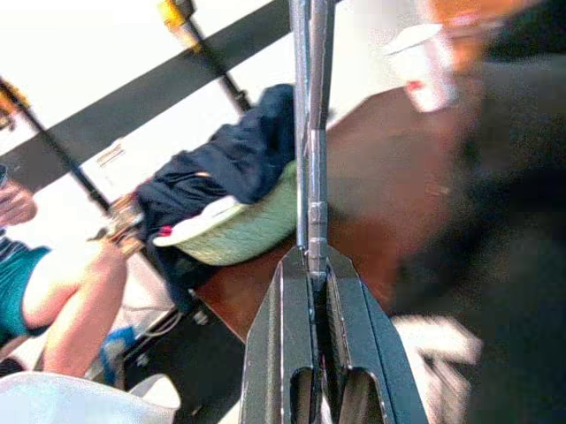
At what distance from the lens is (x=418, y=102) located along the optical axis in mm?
583

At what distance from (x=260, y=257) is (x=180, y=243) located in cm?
9.9

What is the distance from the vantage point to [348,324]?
7.3cm

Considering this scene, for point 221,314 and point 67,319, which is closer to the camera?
point 221,314

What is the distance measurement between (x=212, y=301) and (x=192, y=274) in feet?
0.314

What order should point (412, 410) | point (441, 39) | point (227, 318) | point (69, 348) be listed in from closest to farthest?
point (412, 410)
point (227, 318)
point (441, 39)
point (69, 348)

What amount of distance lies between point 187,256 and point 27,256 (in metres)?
0.613

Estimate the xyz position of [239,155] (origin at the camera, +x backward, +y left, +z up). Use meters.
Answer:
(-0.402, 0.047, 0.056)

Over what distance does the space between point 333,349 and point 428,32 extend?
563 mm

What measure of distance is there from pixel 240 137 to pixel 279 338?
0.347 m

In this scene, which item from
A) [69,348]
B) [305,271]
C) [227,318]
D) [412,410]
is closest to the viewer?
[412,410]

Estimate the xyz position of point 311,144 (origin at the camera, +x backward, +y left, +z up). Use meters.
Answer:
(-0.088, -0.007, 0.015)

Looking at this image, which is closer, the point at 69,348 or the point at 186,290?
the point at 186,290

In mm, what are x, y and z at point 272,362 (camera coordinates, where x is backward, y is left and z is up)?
(-68, 2, -30)

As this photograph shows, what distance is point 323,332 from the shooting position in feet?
0.271

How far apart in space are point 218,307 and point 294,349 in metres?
0.350

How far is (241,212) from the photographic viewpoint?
0.410 meters

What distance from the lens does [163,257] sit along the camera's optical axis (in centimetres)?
48.4

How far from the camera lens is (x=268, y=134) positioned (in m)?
0.395

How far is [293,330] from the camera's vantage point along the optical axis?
0.072 metres

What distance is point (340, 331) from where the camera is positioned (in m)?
0.072

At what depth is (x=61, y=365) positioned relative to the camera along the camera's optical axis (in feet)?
2.660

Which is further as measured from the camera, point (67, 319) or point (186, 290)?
point (67, 319)
